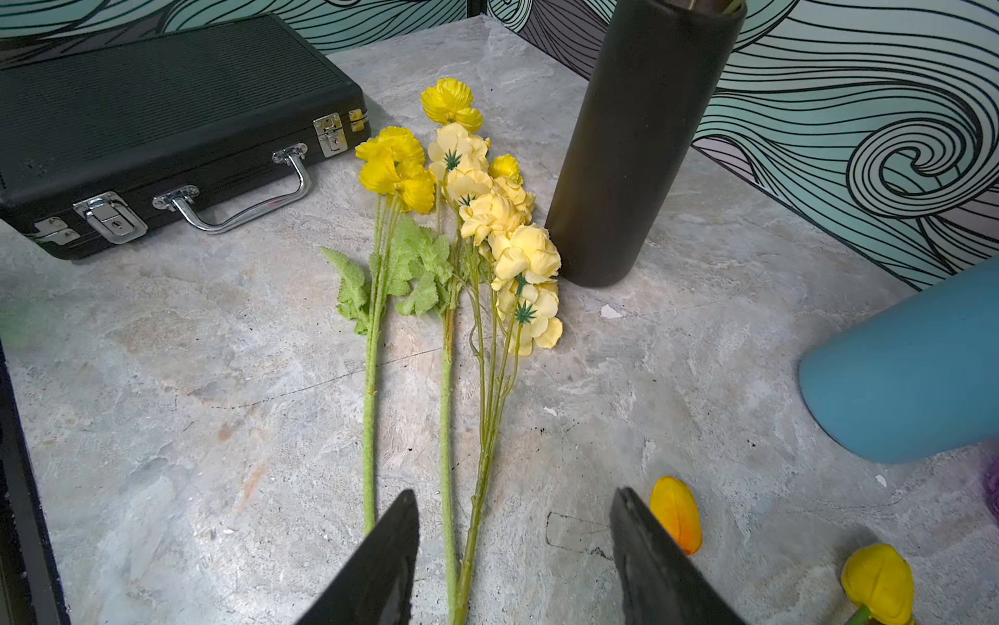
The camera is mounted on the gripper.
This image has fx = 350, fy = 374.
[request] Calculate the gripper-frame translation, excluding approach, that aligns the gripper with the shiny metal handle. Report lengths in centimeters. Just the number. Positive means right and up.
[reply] (-30.3, 2.9)
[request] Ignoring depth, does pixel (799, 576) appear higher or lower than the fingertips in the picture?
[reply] Lower
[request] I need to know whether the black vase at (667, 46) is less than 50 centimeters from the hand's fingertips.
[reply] Yes
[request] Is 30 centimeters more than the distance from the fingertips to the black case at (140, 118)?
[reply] No
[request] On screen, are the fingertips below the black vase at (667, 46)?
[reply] Yes
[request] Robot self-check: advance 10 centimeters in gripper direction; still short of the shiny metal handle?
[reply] Yes
